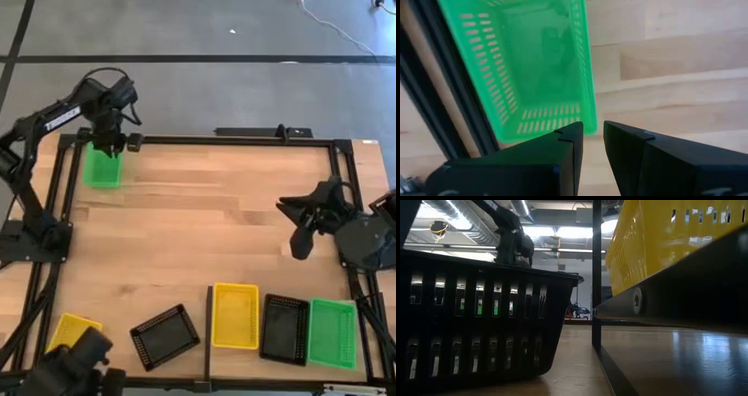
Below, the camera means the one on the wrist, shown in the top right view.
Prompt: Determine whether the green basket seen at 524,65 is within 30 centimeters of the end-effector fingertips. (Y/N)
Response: Y.

